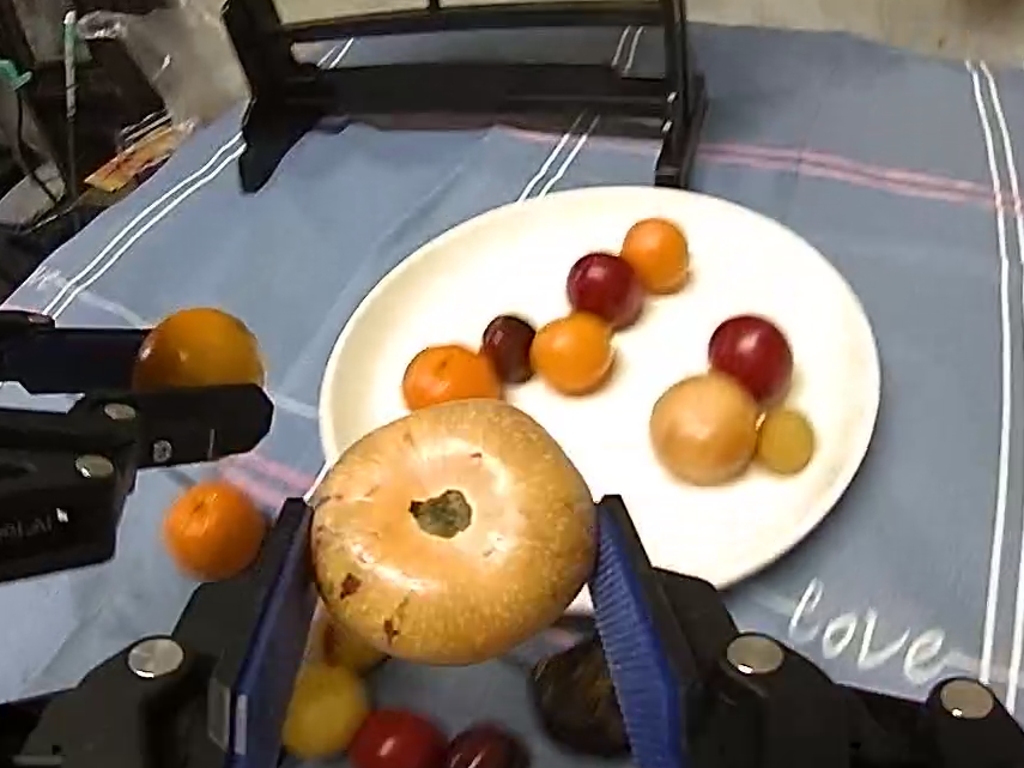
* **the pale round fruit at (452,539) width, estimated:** 45 millimeters.
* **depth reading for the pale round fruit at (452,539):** 106 millimeters.
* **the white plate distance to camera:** 413 millimeters.
